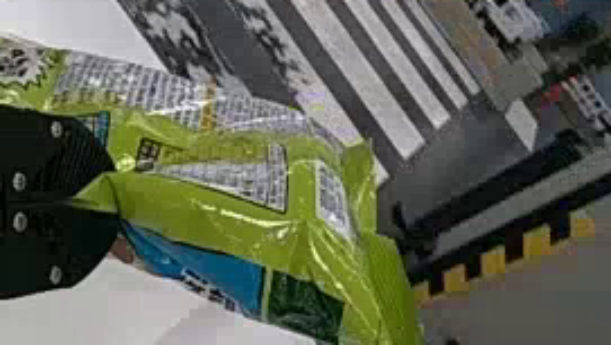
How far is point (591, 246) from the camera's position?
1.941 metres

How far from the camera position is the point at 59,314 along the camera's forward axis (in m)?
0.344

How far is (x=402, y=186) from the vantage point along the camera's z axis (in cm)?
288.3

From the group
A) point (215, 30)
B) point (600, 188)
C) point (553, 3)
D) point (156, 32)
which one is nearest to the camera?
point (600, 188)

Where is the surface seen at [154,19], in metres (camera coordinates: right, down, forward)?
(-0.612, -0.617, 1.963)

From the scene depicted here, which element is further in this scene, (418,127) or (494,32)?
(494,32)

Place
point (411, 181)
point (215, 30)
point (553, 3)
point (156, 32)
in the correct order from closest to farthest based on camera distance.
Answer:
point (156, 32)
point (215, 30)
point (411, 181)
point (553, 3)

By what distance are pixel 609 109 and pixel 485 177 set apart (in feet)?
34.444

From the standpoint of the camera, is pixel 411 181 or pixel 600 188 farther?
pixel 411 181

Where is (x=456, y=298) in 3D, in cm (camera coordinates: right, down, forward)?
(67.9, 57.5, 224.3)

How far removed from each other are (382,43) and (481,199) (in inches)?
90.75

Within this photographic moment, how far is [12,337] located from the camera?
312 mm

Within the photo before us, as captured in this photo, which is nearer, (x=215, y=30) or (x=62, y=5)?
(x=62, y=5)

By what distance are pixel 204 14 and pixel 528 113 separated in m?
6.509

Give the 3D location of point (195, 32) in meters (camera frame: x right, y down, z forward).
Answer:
(-0.485, -0.608, 2.136)

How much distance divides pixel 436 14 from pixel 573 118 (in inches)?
298.13

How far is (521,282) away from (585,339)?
31.2 cm

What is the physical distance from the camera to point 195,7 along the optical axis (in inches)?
88.35

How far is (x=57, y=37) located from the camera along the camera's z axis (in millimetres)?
489

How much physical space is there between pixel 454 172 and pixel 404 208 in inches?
44.89

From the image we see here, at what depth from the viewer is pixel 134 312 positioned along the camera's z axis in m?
0.390

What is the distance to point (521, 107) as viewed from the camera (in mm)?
7439

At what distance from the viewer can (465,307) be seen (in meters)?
2.225
